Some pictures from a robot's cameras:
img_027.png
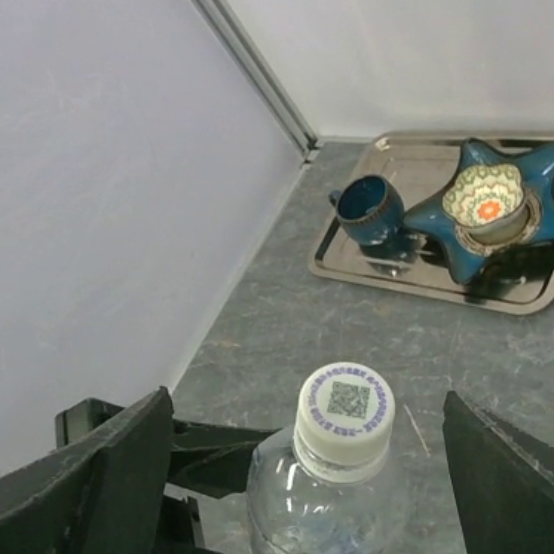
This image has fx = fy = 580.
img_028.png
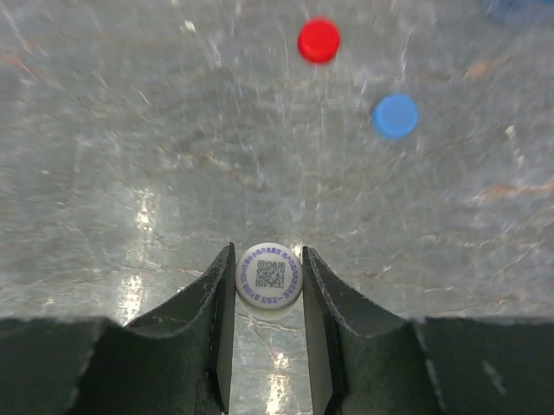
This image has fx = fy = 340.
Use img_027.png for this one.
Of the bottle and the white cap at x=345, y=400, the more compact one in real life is the white cap.
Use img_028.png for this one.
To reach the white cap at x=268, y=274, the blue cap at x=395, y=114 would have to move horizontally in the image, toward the left.
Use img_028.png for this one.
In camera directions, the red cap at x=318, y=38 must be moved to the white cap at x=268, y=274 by 3.4 centimetres left, 15.1 centimetres down and 13.6 centimetres back.
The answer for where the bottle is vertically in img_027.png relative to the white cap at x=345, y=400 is down.
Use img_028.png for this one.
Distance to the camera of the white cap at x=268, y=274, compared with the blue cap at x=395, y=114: closer.
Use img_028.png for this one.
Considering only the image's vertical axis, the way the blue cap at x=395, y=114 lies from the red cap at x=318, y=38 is down.
